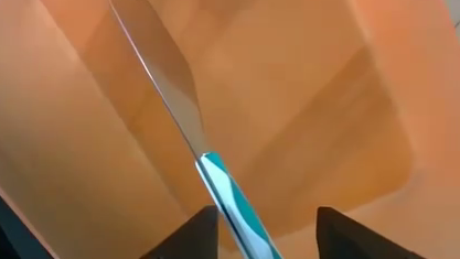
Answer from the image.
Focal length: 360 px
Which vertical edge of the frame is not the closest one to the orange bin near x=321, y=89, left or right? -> left
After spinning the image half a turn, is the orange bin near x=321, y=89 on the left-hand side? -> yes
